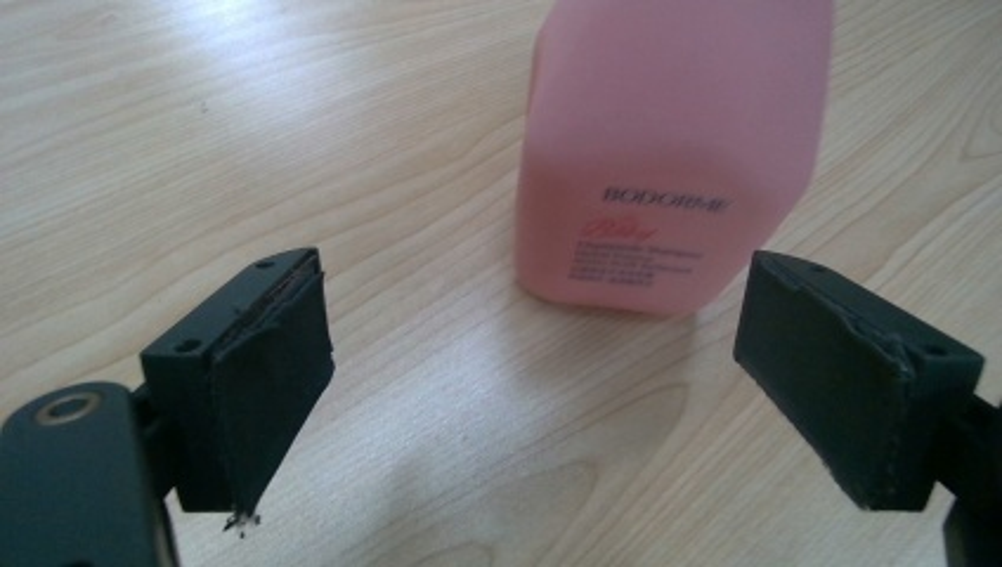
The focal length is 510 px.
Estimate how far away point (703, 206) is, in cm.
12.3
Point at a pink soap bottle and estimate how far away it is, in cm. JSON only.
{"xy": [679, 83], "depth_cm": 10.8}
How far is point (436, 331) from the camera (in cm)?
16.9
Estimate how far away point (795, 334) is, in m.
0.08
